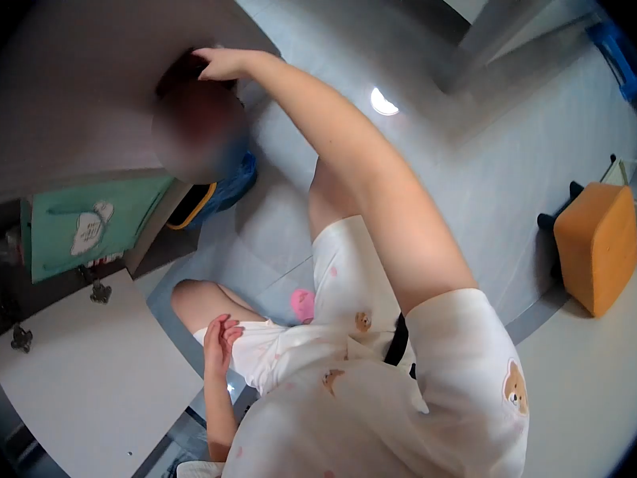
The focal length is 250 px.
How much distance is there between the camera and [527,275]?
54.9 cm

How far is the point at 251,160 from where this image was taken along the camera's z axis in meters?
0.580

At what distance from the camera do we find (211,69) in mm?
235

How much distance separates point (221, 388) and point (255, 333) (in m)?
0.150

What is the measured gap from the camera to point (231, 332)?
471 mm

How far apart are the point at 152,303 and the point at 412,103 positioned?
1.097 metres

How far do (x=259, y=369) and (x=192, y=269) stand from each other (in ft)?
1.569

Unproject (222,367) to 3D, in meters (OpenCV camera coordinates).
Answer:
(-0.188, 0.251, 0.405)

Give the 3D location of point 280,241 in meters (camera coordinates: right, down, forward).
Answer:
(-0.108, 0.006, 0.700)

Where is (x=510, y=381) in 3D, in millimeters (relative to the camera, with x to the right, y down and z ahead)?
(120, 87, 96)

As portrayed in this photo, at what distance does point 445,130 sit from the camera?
0.530 metres

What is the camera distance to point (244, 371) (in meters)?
0.461

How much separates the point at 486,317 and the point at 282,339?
1.285 feet

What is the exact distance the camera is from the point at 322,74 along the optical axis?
53.5 centimetres

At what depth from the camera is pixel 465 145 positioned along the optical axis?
52.9 cm

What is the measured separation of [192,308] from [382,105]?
684 mm

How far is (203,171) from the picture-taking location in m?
0.358
